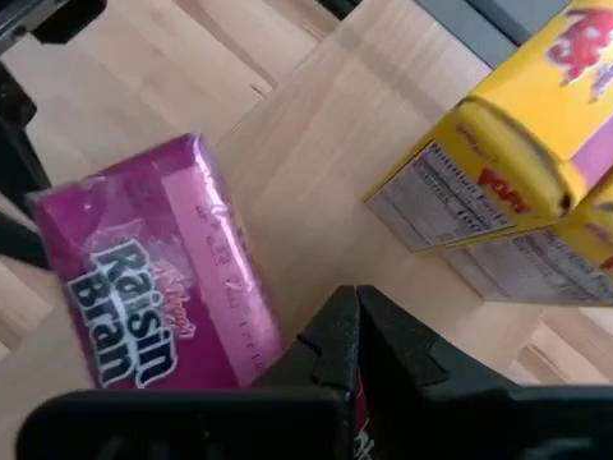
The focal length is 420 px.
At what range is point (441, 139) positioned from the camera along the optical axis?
0.117 m

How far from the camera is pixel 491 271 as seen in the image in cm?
17.7

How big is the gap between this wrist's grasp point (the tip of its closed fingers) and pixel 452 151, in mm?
50

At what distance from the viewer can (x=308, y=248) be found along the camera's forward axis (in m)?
0.213

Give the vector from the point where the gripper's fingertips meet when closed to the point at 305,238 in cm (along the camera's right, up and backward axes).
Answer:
(-1.4, 1.4, -10.5)

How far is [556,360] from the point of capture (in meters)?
0.368

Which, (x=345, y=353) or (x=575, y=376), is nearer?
(x=345, y=353)

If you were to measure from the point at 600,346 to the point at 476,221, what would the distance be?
34.2 cm

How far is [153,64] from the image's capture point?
0.377 meters

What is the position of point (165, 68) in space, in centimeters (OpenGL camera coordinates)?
(-12.7, 14.6, -37.7)

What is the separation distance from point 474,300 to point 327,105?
132mm

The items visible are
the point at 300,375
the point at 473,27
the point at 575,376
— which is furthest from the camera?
the point at 575,376

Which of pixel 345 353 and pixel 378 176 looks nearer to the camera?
pixel 345 353

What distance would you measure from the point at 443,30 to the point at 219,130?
0.211 metres

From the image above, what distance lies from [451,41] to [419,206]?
13.3cm

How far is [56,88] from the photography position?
0.366 m

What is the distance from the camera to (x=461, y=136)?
0.355 feet

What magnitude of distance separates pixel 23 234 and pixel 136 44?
299mm

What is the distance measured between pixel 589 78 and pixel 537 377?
347mm

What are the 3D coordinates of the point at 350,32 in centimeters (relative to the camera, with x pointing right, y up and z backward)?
(2.5, 11.2, -23.3)

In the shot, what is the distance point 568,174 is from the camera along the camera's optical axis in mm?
99

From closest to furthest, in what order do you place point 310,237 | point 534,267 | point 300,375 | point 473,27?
point 300,375 → point 534,267 → point 310,237 → point 473,27

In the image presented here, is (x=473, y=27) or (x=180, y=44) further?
(x=180, y=44)

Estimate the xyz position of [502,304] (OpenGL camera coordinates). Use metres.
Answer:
(0.106, -0.040, -0.220)

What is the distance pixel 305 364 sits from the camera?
0.211ft

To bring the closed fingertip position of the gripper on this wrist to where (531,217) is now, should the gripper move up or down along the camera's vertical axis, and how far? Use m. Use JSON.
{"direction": "up", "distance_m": 0.022}

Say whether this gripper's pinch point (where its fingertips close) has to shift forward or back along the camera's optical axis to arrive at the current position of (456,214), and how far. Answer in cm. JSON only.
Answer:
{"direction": "forward", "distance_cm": 3.1}
